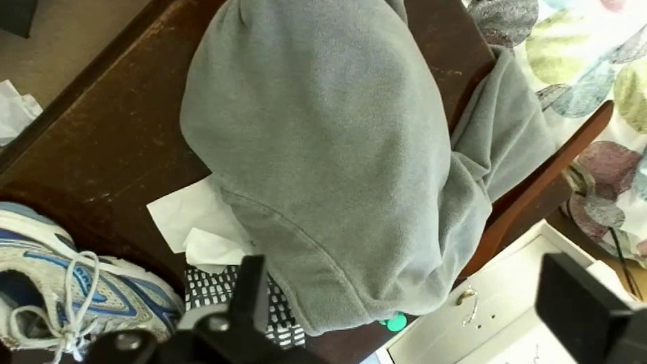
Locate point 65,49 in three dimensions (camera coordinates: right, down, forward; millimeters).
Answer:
(-604, -309, 1187)

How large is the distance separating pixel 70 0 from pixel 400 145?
1.041 m

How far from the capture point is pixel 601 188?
103.8 cm

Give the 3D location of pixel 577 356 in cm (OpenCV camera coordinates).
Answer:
(6.9, 4.7, 13.6)

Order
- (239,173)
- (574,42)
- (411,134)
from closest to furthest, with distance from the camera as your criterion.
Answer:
(411,134), (239,173), (574,42)

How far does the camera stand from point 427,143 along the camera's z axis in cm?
43.1

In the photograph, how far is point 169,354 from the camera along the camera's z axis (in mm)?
109

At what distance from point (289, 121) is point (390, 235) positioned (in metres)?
0.131

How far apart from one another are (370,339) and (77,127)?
0.457m

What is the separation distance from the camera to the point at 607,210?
1047 millimetres

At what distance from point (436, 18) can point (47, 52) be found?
1.010 meters

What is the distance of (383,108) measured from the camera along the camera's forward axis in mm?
408

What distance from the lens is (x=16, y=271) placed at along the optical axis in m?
0.471

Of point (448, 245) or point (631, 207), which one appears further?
point (631, 207)

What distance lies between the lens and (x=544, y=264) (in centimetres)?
15.8

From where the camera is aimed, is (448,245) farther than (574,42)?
No

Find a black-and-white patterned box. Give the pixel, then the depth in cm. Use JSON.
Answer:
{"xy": [210, 287], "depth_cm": 56.6}

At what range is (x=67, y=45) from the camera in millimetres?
1185

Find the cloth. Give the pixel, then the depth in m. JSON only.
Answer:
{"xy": [321, 130], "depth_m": 0.427}
